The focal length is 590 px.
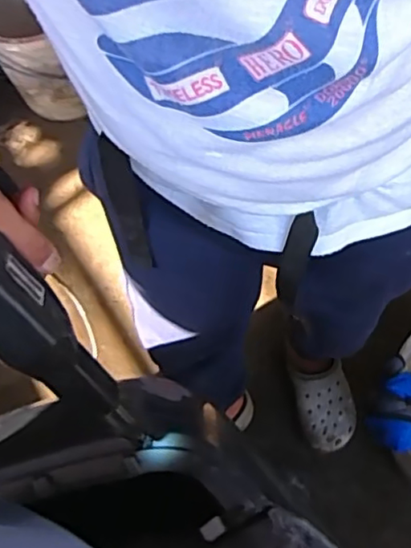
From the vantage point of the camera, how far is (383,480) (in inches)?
47.07

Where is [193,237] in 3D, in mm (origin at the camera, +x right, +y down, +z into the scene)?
(-8, -39, 613)

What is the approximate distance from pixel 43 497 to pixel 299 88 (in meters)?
0.405

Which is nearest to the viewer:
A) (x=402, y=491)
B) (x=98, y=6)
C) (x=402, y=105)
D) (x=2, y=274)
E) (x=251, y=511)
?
(x=98, y=6)

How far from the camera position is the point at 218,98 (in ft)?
1.014

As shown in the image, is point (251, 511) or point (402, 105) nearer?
point (402, 105)

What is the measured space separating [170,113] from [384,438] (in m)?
0.732

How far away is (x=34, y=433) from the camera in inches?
22.37

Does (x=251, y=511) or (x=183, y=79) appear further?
(x=251, y=511)

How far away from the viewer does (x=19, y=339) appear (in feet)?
1.356

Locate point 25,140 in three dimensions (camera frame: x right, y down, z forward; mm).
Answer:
(-465, -364, 1671)

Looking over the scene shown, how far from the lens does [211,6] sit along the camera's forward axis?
250mm

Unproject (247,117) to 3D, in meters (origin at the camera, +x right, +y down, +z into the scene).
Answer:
(0.024, -0.086, 0.316)

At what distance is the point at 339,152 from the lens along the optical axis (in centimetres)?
35.5

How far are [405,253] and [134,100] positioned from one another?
322 millimetres

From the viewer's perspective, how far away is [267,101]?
0.307m

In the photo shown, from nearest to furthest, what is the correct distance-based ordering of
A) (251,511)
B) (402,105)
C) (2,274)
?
(402,105) → (2,274) → (251,511)

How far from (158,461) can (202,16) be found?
1.195 ft

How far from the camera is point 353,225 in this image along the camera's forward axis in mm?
485

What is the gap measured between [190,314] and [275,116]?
18.20 inches

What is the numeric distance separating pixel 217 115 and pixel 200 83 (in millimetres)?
21

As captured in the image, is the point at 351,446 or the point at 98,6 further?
the point at 351,446

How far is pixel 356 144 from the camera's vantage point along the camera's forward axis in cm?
35.3
